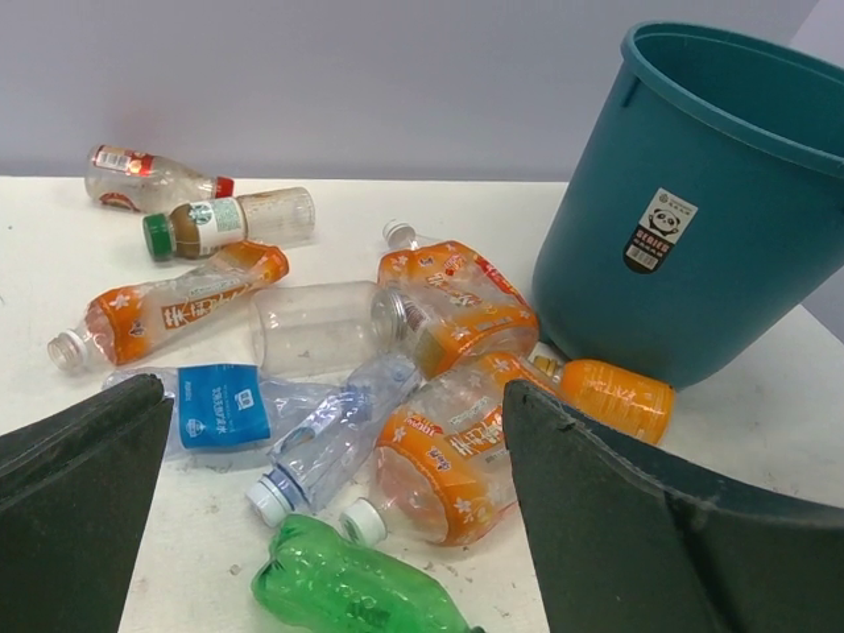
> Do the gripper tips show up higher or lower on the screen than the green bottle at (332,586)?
Higher.
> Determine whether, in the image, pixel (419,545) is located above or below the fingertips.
Below.
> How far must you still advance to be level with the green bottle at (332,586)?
1.0 centimeters.
